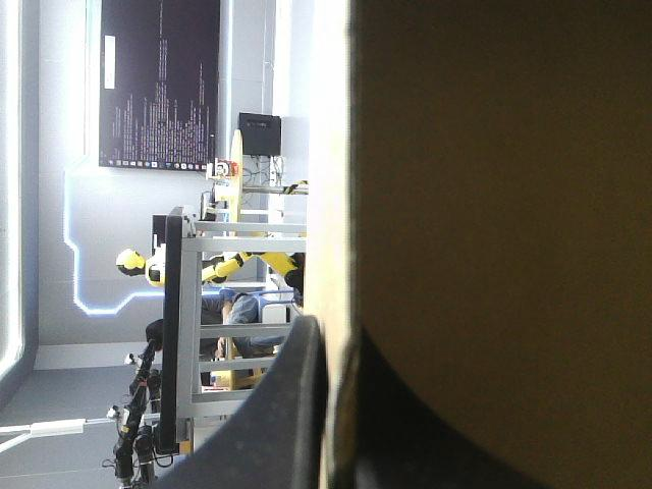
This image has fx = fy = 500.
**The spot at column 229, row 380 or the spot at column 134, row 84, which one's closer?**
The closer one is the spot at column 229, row 380.

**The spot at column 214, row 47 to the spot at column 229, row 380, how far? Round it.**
Close to 2.5 m.

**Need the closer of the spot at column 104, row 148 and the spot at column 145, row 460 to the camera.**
the spot at column 145, row 460

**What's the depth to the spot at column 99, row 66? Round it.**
Close to 3.7 m.

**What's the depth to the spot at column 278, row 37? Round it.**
Somewhere near 3.9 m.

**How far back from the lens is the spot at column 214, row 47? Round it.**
Roughly 3.8 m.

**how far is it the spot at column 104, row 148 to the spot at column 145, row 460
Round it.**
It comes to 2.7 m.

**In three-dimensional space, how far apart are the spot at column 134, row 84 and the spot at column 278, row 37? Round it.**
Close to 1.1 m.

